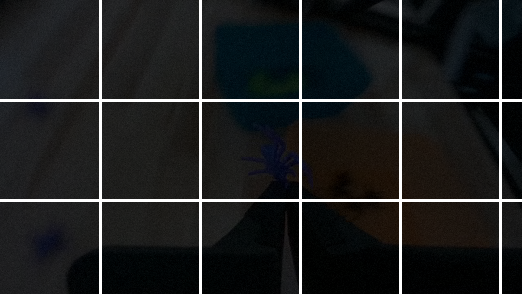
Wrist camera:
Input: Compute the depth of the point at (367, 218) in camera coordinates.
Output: 11.5 inches
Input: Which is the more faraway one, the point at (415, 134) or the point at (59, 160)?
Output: the point at (415, 134)
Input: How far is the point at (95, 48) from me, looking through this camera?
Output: 13.1 inches
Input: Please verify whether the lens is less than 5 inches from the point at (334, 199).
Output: no
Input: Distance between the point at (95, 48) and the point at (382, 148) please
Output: 14.8 inches
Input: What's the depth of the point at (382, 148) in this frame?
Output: 12.2 inches
